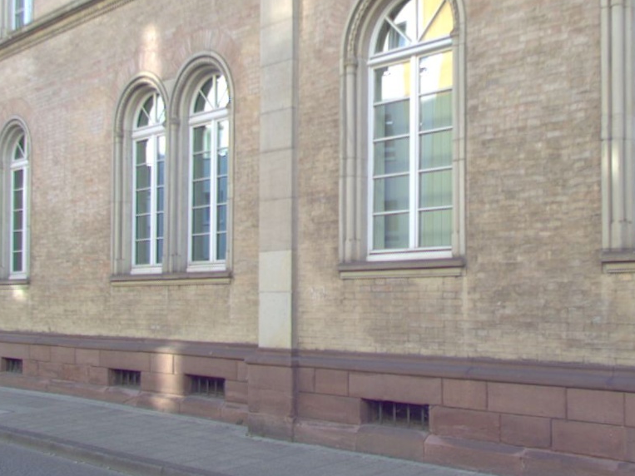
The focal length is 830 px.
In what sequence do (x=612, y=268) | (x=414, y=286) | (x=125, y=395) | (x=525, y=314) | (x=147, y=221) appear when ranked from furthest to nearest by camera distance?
(x=147, y=221) → (x=125, y=395) → (x=414, y=286) → (x=525, y=314) → (x=612, y=268)

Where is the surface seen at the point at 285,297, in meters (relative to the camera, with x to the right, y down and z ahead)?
(-0.34, 0.62, 8.86)

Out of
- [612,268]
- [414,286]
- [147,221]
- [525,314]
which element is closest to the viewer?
[612,268]

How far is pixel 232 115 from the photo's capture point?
404 inches

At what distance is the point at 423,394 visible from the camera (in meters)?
7.49

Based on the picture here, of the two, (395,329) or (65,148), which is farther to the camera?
(65,148)

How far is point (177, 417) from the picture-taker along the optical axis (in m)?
10.5

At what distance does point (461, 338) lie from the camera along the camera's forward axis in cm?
731

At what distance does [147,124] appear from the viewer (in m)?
12.4

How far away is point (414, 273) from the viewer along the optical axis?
25.3 feet

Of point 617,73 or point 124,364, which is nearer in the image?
point 617,73

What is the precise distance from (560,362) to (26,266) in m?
10.6

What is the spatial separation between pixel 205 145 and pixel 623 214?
6.62 m

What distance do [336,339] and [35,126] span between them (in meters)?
7.98

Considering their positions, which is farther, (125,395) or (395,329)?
(125,395)

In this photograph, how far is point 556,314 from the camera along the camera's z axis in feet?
21.9

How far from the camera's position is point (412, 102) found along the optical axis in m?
8.14

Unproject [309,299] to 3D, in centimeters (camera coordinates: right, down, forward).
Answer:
(-8, 63, 873)

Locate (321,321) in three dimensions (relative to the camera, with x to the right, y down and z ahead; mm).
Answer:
(53, 844, 8554)

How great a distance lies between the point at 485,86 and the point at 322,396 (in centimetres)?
337

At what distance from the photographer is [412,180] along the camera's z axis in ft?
28.8

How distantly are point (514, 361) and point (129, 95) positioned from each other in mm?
7378

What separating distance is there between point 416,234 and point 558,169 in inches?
66.7
